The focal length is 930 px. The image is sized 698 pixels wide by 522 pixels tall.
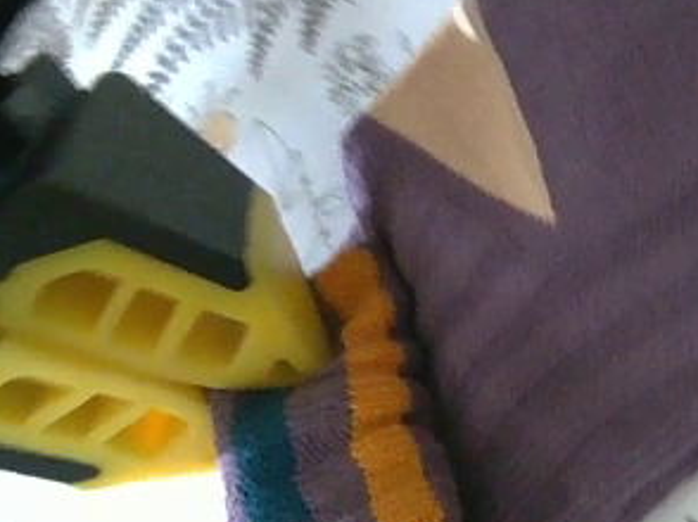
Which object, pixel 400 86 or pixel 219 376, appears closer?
pixel 219 376

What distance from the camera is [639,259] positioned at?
0.495ft

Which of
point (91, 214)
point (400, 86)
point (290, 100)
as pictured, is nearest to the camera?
point (91, 214)

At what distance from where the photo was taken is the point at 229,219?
158 mm

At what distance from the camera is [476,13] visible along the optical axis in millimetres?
176

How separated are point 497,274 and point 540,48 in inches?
1.66

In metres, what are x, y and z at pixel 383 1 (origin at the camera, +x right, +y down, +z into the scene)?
(0.008, -0.058, 0.207)

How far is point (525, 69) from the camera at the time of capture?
168 millimetres

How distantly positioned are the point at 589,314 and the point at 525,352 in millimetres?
13

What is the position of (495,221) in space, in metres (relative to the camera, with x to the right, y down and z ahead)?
(0.027, -0.007, 0.167)

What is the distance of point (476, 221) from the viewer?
0.556ft

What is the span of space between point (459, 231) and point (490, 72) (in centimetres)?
3.1

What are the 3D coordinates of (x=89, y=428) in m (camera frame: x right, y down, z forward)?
(-0.042, 0.027, 0.158)

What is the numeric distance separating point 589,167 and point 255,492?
78 mm

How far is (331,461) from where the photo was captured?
0.15 m

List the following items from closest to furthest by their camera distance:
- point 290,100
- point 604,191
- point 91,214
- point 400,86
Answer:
point 91,214 → point 604,191 → point 400,86 → point 290,100

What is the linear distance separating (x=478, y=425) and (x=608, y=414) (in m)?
0.02

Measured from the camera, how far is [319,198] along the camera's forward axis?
214 mm

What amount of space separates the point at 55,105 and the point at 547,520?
106 mm

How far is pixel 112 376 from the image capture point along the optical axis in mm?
151

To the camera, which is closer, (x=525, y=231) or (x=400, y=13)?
(x=525, y=231)

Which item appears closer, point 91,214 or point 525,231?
point 91,214

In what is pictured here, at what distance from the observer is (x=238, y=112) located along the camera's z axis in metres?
0.24
